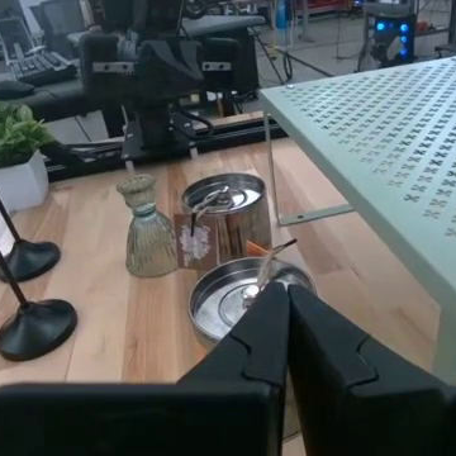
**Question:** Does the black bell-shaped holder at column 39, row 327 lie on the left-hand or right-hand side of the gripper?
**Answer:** left

